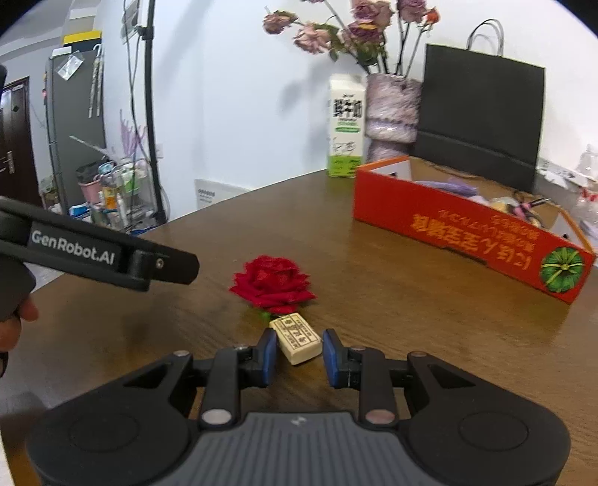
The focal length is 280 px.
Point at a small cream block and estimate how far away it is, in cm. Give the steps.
Position in the image: (297, 338)
Edge pixels: (286, 315), (308, 360)
Size in the image = √((308 - 286)² + (360 - 315)²) = 50 px
Actual size ≈ 2.9 cm
Distance = focal length × actual size / size in the image = 280 × 2.9 / 50 = 16.2 cm
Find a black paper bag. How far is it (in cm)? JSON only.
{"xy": [482, 120], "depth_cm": 37.5}
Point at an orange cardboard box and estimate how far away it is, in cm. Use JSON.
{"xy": [460, 232], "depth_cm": 27.8}
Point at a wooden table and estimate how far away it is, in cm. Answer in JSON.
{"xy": [374, 284], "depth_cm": 24.3}
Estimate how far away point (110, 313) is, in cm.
19.8
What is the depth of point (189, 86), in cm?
95.5
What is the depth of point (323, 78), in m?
0.634
